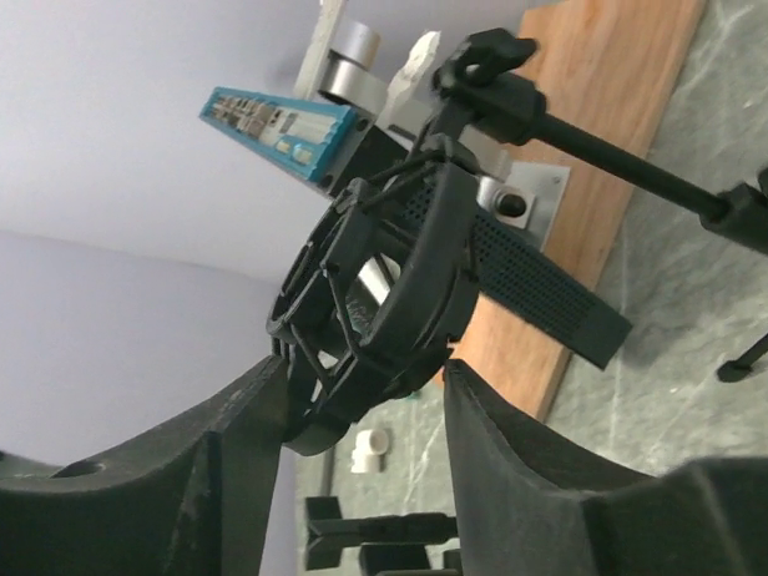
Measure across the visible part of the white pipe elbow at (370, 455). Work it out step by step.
True size ≈ 5.8 cm
Opposite edges: (370, 429), (370, 473)
Apparent size = 473 − 429 = 44 px
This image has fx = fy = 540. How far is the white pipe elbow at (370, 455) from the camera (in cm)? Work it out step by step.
Depth = focal length × true size / apparent size = 540 × 5.8 / 44 = 71.2 cm
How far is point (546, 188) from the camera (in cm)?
53.3
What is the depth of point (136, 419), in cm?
90.1
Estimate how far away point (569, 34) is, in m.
0.548
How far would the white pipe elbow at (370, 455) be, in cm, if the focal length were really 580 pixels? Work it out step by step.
Depth = focal length × true size / apparent size = 580 × 5.8 / 44 = 76.5 cm
